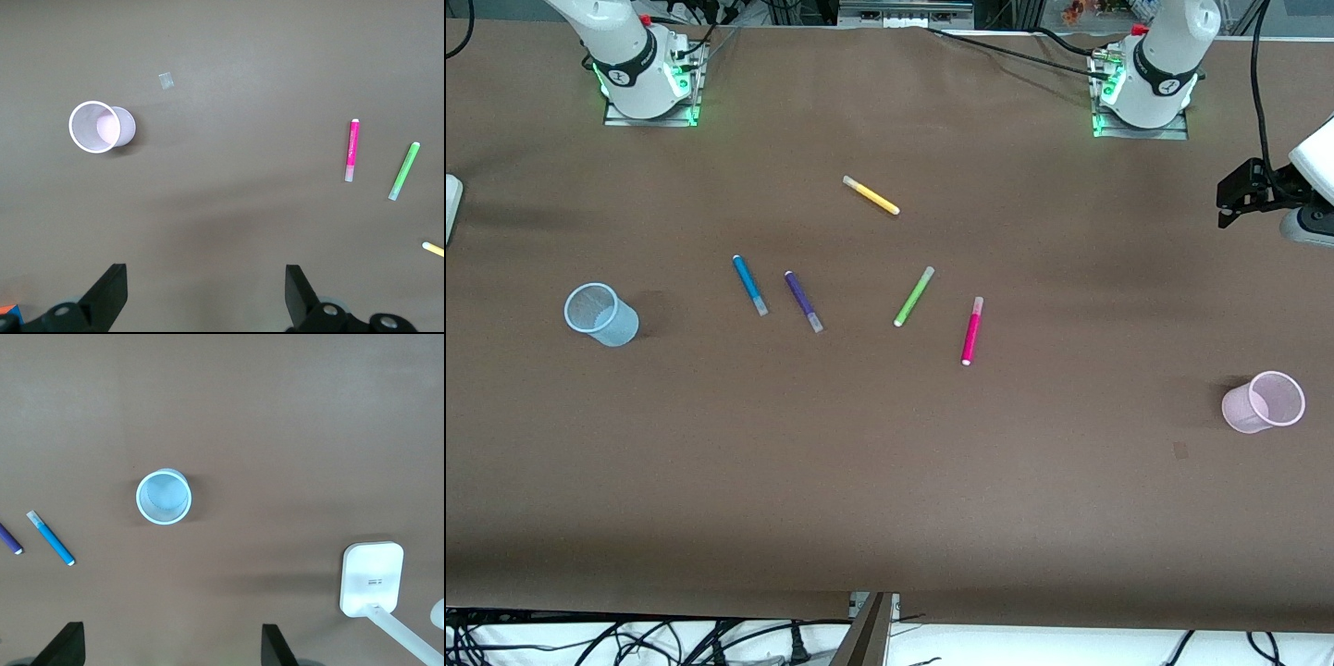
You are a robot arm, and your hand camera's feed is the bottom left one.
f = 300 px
The side-to-side move that centers the gripper on the light blue cup seen at x=163, y=495 is 4.8 cm to the left.
In the gripper's forward direction, the gap from the tips to the light blue cup seen at x=163, y=495 measures 42.6 cm.
The end-effector-frame vertical offset from the gripper line to the light blue cup seen at x=163, y=495 comes out to 6.0 cm up.
